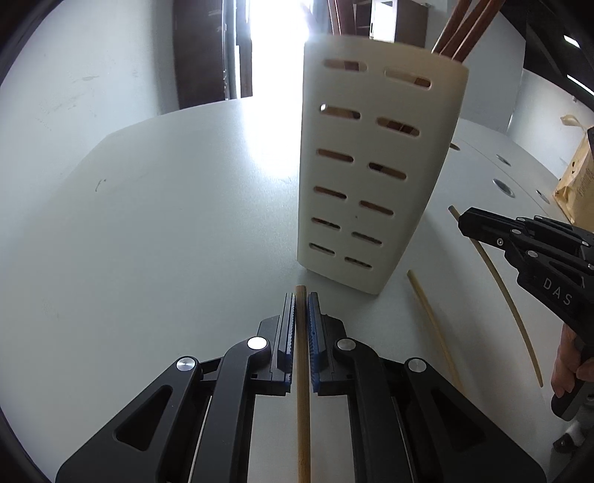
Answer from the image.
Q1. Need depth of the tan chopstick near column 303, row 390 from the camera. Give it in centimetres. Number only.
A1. 9.3

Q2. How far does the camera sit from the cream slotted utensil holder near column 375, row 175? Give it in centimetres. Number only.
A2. 9.7

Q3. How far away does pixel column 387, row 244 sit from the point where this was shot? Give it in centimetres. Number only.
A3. 12.1

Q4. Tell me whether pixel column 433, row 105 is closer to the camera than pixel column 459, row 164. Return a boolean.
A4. true

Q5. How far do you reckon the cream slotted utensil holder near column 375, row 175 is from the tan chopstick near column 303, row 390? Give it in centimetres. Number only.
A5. 10.7

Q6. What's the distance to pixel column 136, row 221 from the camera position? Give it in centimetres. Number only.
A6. 21.9

